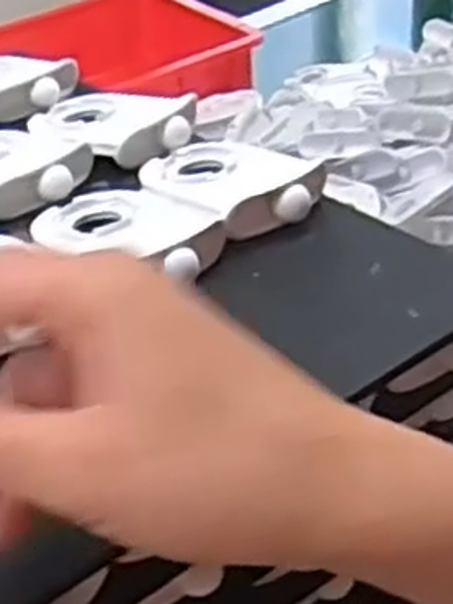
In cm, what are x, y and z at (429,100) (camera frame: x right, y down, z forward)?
(15.5, -15.4, 82.5)

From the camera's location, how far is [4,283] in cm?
26.5

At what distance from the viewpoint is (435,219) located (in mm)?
690

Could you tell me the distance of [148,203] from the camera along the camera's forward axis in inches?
17.72

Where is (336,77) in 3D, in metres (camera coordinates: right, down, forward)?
(0.104, -0.214, 1.026)

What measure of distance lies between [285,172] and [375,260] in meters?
0.06

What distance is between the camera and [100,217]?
447 mm

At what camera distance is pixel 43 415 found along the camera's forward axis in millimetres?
248

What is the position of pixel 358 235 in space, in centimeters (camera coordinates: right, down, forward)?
(5.4, -2.7, 44.1)

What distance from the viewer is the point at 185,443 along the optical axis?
9.51 inches

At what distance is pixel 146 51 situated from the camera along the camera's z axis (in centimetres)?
109.1

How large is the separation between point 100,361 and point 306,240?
0.653 ft

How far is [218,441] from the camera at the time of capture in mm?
241

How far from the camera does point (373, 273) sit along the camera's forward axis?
416 millimetres

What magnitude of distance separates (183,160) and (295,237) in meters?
0.08
